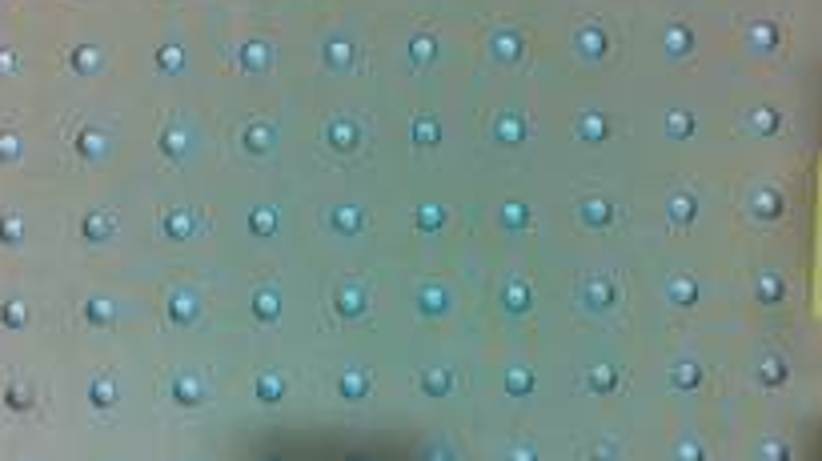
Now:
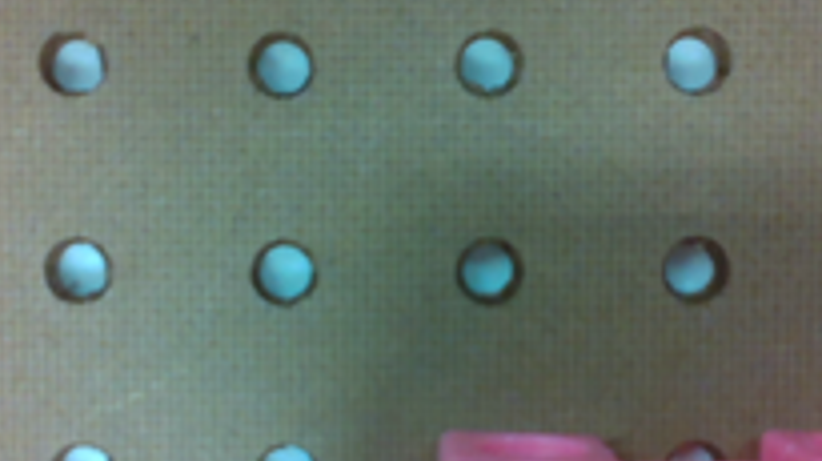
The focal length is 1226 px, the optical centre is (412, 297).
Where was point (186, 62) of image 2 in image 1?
[149, 392]
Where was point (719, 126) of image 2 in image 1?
[363, 411]
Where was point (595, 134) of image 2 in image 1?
[314, 415]
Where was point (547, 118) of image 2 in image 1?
[294, 409]
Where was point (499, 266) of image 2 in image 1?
out of view
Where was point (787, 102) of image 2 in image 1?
[390, 401]
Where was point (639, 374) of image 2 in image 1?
out of view
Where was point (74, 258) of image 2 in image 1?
out of view
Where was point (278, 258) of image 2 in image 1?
out of view
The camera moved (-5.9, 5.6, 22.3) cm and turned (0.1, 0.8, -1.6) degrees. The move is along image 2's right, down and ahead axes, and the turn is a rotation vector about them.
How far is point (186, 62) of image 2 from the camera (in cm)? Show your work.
Same point in image 1: (149, 392)
Lens distortion: small
Without the rotation = (149, 392) rotated by (-0.1, -0.8, 1.6) degrees = (128, 387)
Shift in y = 387 − 62 = 325 px
Pixels from centre = 387 − 297 = 90 px
Depth = (focal length × move down − pixels from centre × move ahead) / shift = (1226 × 5.6 − 90 × 22.3) / 325 = (6865.6 − 2007) / 325 = 4858.6 / 325 = 14.9 cm
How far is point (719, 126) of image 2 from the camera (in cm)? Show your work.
Same point in image 1: (363, 411)
Lens distortion: small
Without the rotation = (363, 411) rotated by (-0.1, -0.8, 1.6) degrees = (343, 412)
Shift in x = 343 − 719 = -376 px
Pixels from centre = 343 − 412 = -69 px
Depth = (focal length × move right − pixels from centre × move ahead) / shift = (1226 × (-5.9) − (-69) × 22.3) / (-376) = (-7233.4 − (-1538.7)) / (-376) = -5694.7 / (-376) = 15.1 cm
